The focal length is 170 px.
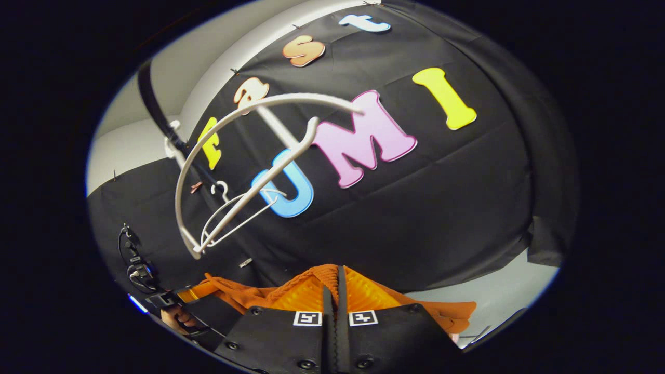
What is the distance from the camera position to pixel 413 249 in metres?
0.66

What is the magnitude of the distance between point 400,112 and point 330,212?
0.53 m

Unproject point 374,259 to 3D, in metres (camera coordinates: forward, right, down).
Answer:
(0.723, 0.195, 0.372)

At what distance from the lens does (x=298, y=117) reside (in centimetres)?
61.5

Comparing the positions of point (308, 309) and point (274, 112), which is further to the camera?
point (274, 112)

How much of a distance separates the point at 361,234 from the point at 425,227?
0.905ft

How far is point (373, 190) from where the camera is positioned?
0.61 metres

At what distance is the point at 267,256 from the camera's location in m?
0.92

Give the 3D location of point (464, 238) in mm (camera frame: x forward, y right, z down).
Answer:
(572, 611, 249)

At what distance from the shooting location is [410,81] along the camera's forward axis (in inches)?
17.33

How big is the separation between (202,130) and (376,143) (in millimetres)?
1095

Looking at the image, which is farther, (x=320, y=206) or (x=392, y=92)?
(x=320, y=206)

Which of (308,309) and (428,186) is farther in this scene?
(428,186)

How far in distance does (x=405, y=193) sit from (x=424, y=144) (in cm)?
21.6

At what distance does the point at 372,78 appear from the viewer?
1.580ft

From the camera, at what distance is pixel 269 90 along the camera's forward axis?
2.000ft

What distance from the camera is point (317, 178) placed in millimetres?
671

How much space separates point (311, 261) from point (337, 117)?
0.81m

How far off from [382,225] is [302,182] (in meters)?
0.39

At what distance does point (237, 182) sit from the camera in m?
0.82

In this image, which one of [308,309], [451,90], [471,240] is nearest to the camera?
[308,309]

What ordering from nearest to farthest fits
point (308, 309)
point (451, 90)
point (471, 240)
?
point (308, 309) → point (451, 90) → point (471, 240)

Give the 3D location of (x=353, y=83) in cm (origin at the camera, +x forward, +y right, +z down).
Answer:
(51.0, 7.4, -46.9)
